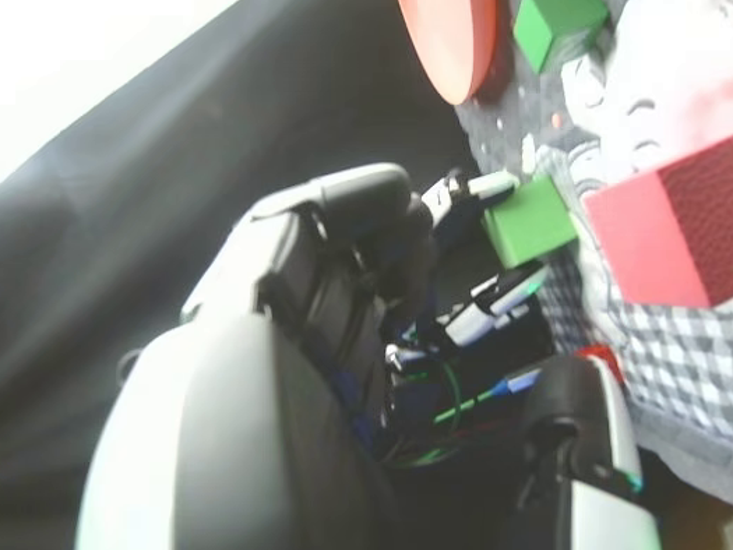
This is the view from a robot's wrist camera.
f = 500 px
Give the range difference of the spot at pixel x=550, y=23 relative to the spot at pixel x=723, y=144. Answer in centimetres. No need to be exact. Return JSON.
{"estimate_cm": 8}

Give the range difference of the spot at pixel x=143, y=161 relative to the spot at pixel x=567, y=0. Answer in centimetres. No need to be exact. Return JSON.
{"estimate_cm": 40}

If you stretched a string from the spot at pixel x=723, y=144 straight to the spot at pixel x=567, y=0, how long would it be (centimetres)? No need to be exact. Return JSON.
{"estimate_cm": 12}

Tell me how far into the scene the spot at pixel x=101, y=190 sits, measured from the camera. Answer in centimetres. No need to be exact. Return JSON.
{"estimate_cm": 62}

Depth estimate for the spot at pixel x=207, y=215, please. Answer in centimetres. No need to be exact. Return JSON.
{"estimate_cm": 60}

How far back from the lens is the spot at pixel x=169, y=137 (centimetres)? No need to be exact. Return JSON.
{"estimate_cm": 61}

